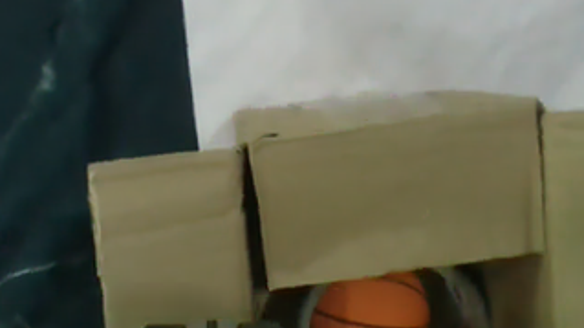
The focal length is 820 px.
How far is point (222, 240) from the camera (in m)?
0.291
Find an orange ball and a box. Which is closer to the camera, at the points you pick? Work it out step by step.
Orange ball: pixel (370, 317), depth ≈ 38.1 cm
Box: pixel (573, 202), depth ≈ 29.3 cm
Comparison: 29.3 < 38.1
Answer: box
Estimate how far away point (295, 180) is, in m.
0.294
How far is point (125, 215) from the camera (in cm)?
27.6
